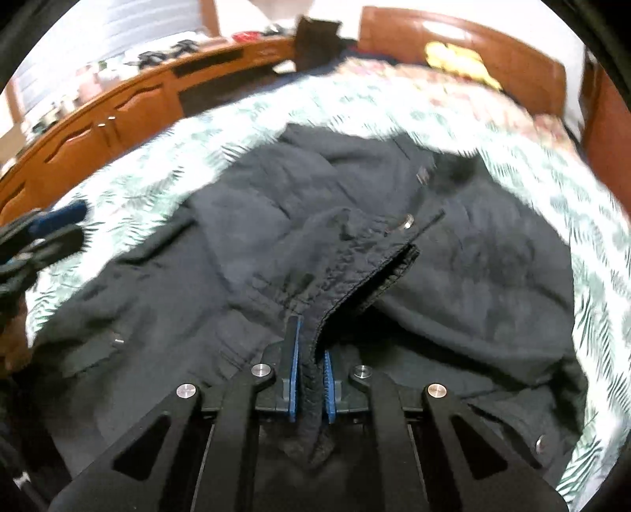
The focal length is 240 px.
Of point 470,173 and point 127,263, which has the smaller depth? Point 127,263.
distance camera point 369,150 0.333 m.
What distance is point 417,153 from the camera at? 0.329 m.
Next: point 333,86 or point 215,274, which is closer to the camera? Point 215,274.
